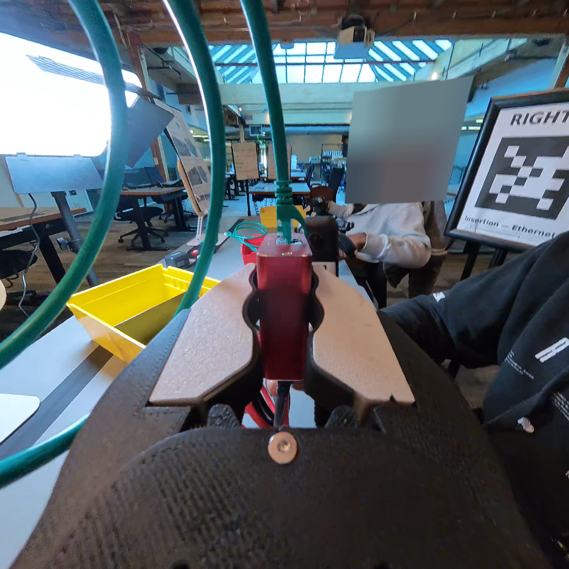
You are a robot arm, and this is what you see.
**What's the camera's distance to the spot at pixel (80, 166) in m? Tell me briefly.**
The camera is separated from the spot at pixel (80, 166) by 0.59 m.

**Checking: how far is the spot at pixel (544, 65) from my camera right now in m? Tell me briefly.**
The distance from the camera to the spot at pixel (544, 65) is 4.26 m.

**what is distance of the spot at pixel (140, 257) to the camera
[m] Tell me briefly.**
The estimated depth of the spot at pixel (140, 257) from the camera is 3.00 m.

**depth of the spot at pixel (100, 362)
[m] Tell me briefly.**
The spot at pixel (100, 362) is at a depth of 0.45 m.

